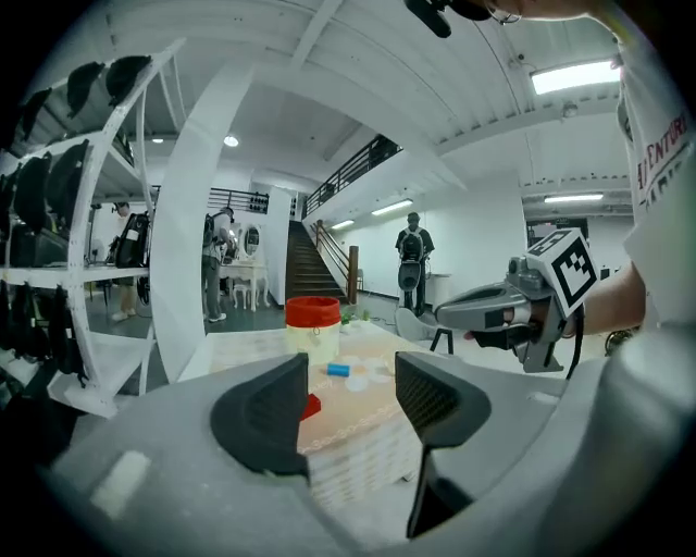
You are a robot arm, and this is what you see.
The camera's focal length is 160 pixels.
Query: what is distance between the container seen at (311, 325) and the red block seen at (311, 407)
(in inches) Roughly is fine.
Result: Somewhere around 9 in.
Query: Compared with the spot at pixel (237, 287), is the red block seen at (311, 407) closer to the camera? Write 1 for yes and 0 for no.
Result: 1
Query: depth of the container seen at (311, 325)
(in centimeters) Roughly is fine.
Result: It's 45 cm away.
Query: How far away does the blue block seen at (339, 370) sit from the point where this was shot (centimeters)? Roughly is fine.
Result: About 41 cm from the camera.
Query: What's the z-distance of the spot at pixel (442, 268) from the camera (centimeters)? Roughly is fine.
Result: The depth is 307 cm.
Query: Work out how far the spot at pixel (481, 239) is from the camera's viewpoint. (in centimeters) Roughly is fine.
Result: I'd estimate 242 cm.
